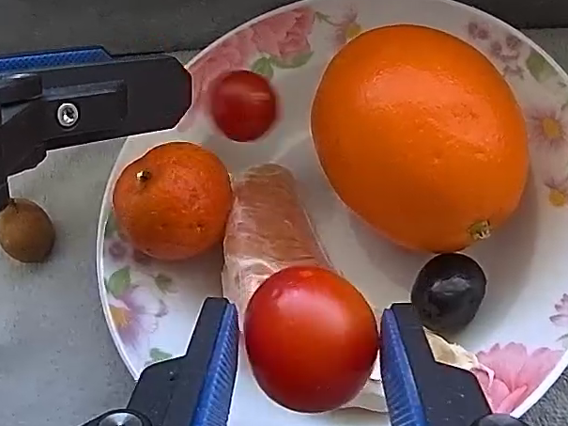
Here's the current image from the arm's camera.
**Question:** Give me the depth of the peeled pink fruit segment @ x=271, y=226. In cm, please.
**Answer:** 20 cm

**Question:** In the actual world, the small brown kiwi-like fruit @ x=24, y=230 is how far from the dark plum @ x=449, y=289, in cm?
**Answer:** 18 cm

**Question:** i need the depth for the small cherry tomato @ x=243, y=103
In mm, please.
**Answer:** 198 mm

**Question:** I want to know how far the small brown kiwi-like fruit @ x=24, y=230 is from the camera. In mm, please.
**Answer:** 231 mm

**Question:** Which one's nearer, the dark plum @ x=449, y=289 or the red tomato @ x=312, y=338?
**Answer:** the red tomato

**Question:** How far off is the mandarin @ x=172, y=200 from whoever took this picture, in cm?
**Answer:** 18 cm

